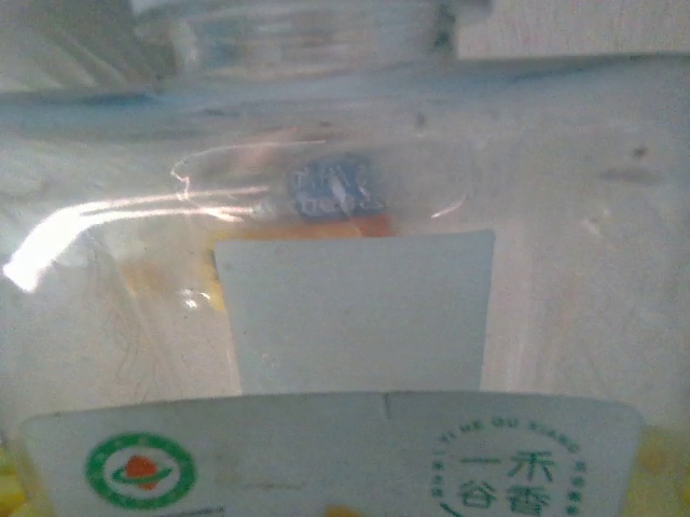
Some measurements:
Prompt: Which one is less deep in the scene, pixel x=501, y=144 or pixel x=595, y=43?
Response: pixel x=501, y=144

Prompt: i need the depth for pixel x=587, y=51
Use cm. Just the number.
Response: 35.1

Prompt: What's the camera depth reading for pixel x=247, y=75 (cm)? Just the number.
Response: 23.5

